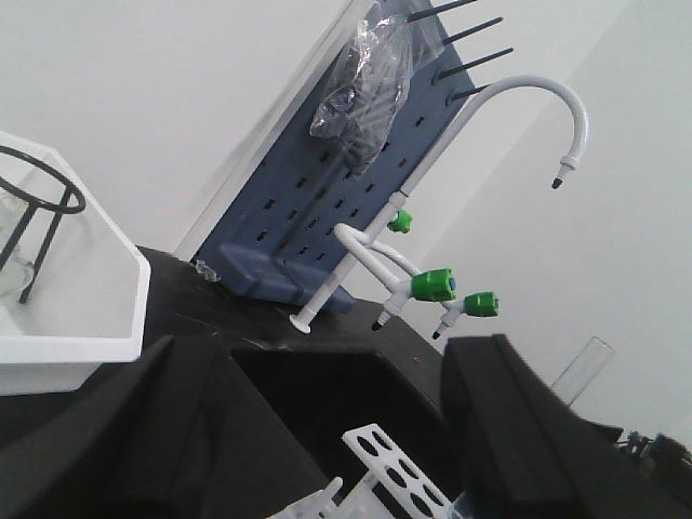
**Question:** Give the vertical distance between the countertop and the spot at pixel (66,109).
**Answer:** Its height is 137 millimeters.

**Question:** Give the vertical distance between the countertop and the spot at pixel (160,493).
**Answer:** Its height is 229 millimeters.

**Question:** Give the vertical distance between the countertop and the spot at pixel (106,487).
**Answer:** It's 225 millimeters up.

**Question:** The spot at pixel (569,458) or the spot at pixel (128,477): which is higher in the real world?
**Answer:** It's the spot at pixel (569,458).

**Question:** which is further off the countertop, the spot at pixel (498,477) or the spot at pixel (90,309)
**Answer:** It's the spot at pixel (498,477).

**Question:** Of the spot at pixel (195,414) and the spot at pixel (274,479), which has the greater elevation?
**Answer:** The spot at pixel (195,414) is higher.

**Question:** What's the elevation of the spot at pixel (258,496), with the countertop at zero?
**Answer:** It's 0 millimeters up.

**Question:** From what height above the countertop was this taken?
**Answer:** The camera is at 282 millimeters.

